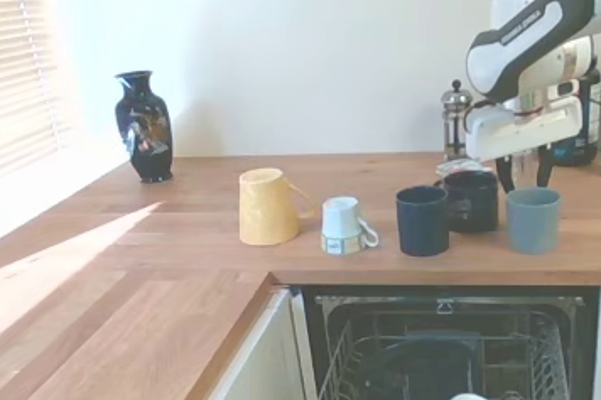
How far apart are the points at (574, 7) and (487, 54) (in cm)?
16.4
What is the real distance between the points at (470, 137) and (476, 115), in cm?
3.6
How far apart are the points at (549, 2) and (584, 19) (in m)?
0.049
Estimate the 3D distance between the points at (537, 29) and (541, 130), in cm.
30.8
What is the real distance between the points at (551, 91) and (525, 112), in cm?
4.8
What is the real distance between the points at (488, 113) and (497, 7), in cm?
16.0
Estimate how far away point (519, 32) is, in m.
0.824
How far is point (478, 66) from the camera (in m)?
0.903
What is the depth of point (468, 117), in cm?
105.0
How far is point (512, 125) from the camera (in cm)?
106.8
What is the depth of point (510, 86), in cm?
88.9
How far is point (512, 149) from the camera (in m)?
1.084
